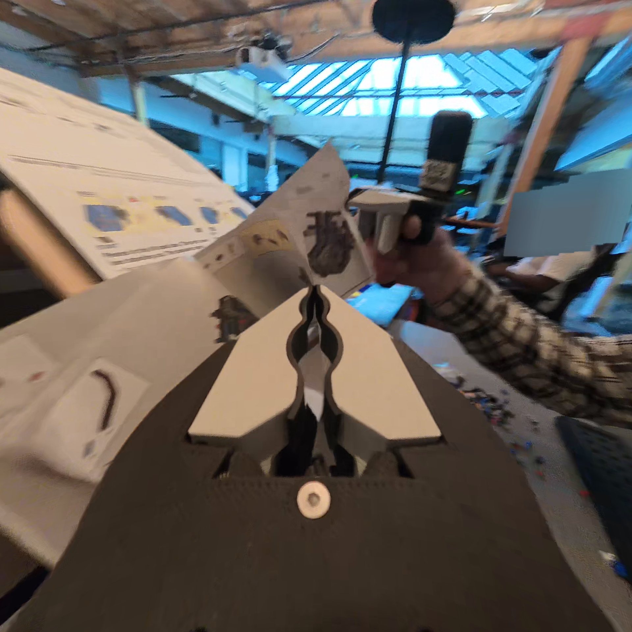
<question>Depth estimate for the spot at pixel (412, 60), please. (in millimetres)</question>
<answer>4572 millimetres, roughly.</answer>
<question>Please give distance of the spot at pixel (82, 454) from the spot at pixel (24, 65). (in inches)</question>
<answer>Approximately 305.4 inches.</answer>
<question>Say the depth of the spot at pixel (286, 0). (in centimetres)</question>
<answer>It's roughly 339.6 centimetres from the lens.</answer>
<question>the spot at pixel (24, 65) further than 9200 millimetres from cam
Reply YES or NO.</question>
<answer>NO.</answer>
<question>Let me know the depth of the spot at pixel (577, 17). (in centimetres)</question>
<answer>268.9 centimetres from the camera.</answer>
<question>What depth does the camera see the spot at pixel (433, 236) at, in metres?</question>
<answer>0.286 metres from the camera.</answer>
